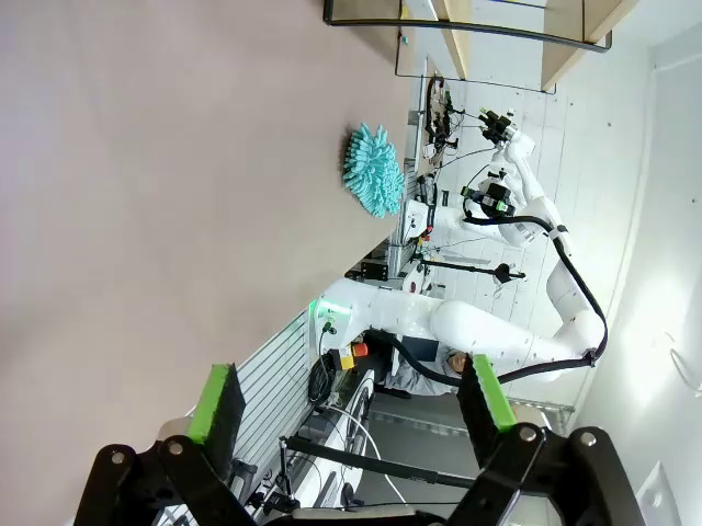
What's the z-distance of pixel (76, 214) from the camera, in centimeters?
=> 19.6 centimeters
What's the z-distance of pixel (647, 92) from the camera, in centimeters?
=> 271.0 centimeters
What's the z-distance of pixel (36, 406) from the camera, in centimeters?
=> 17.6 centimeters
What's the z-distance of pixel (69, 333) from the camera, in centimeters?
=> 20.1 centimeters
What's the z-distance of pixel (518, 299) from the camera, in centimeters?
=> 373.4 centimeters
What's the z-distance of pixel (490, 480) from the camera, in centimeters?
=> 8.0 centimeters
